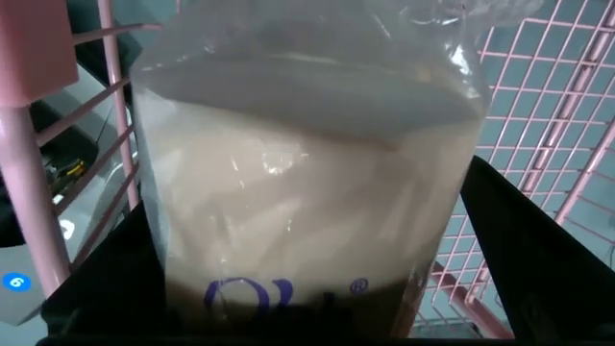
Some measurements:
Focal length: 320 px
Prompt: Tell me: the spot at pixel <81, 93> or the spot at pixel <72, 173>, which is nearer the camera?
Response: The spot at pixel <81, 93>.

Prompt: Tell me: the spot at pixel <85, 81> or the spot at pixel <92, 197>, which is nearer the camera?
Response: The spot at pixel <85, 81>.

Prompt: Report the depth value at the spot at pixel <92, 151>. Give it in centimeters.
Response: Roughly 56.8 cm.

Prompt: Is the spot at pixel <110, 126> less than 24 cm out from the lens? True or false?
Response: False.

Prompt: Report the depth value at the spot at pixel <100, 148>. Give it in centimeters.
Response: Roughly 56.9 cm.

